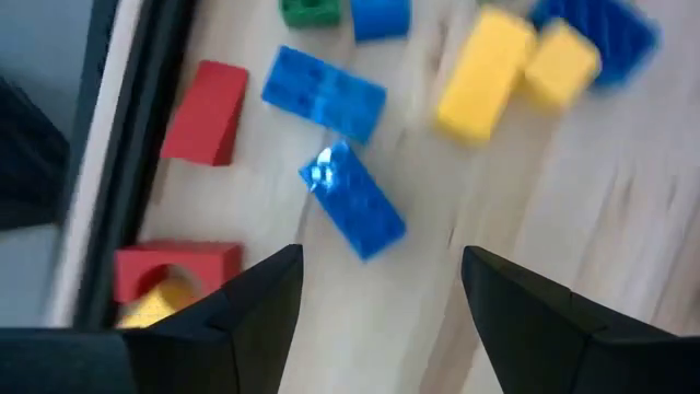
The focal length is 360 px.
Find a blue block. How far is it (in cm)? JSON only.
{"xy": [356, 203], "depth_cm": 19.9}
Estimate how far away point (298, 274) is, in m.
0.094
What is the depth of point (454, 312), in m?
0.223
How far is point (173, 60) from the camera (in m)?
0.208
